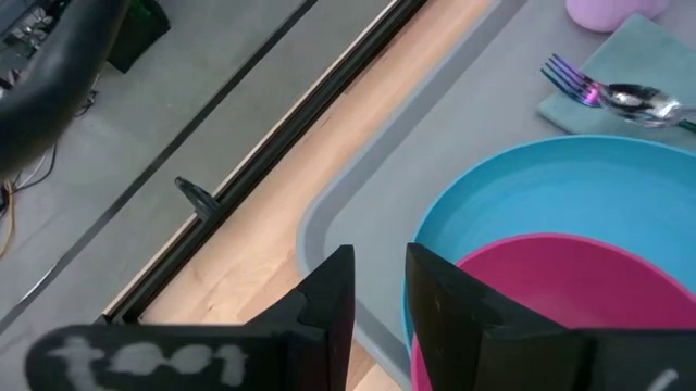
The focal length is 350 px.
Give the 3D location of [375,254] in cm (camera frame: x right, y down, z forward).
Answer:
(2.3, 5.1, 32.6)

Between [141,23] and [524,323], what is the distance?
2.901 metres

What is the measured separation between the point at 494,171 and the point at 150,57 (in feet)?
8.834

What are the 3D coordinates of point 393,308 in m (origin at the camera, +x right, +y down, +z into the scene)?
(0.037, 0.094, 0.302)

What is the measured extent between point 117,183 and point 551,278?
223.2cm

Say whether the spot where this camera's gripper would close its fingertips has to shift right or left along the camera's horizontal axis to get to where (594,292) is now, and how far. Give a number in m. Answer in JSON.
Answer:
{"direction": "right", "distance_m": 0.135}

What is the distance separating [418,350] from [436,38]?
1.124 feet

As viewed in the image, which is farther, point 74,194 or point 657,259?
point 74,194

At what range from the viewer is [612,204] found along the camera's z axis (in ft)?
0.886

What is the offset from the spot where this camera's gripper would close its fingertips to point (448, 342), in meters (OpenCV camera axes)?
(0.010, 0.011, -0.037)

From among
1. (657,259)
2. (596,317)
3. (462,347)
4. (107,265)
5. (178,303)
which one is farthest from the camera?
(107,265)

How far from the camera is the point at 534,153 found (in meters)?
0.286

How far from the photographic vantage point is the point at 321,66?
1.751 meters

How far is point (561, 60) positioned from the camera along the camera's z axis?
0.340 meters

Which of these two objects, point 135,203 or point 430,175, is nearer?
point 430,175

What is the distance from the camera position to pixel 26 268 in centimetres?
191.3

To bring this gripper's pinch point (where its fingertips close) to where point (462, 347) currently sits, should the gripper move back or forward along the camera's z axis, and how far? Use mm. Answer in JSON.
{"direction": "back", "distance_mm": 44}

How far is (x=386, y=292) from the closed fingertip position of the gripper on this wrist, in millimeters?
210

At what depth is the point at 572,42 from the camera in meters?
0.345

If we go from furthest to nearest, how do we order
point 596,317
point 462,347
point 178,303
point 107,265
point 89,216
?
point 89,216
point 107,265
point 178,303
point 596,317
point 462,347

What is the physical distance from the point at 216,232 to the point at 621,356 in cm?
40.6

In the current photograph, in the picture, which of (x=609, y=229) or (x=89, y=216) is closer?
(x=609, y=229)

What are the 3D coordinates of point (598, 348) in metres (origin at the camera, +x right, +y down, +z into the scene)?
(0.026, 0.015, 0.036)

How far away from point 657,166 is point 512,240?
14.9 cm

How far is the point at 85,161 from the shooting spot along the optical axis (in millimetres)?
2129

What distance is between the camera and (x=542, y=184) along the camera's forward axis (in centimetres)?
29.2

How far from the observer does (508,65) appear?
358mm
